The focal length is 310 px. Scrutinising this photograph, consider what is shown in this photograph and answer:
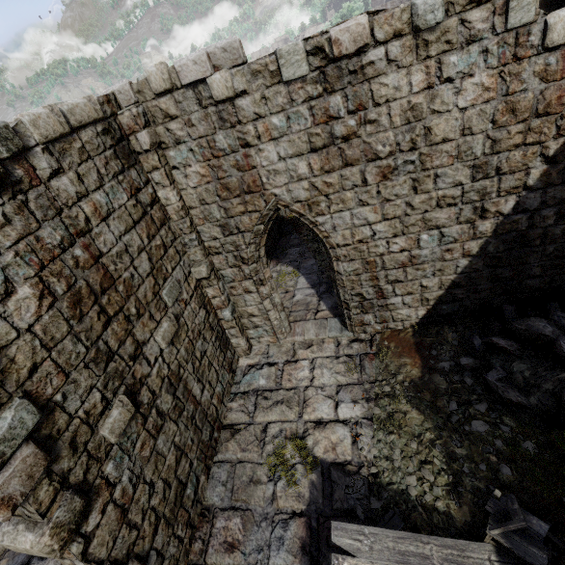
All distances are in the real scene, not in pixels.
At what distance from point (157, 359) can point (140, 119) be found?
438cm

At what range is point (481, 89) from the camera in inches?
186

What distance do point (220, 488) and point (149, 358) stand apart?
3.15 meters

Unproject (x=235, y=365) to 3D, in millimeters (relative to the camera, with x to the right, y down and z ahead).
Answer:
(-1306, 2314, 8671)

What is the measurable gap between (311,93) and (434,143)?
2241 mm

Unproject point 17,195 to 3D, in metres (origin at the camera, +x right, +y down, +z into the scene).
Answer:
(-3.26, -1.08, 3.72)

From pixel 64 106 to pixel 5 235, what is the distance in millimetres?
2218

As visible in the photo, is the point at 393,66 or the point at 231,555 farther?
the point at 231,555

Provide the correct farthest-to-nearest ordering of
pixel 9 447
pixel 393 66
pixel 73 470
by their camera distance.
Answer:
pixel 393 66, pixel 73 470, pixel 9 447

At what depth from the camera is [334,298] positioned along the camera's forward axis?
990 cm

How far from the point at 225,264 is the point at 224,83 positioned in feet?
12.4

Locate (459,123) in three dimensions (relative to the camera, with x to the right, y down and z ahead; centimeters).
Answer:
(289, -260, 501)

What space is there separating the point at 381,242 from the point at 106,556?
6780 mm

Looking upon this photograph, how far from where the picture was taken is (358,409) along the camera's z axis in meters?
6.81

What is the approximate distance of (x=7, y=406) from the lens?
337 cm

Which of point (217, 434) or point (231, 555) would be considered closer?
point (231, 555)

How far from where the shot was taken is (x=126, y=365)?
197 inches

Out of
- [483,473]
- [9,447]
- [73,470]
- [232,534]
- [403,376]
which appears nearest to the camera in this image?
[9,447]

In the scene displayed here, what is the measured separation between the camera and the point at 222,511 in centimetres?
606

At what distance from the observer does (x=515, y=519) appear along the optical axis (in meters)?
4.22

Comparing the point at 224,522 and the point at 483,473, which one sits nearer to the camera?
the point at 483,473

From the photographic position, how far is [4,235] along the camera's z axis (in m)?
3.53

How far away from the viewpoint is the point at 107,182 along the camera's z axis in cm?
503
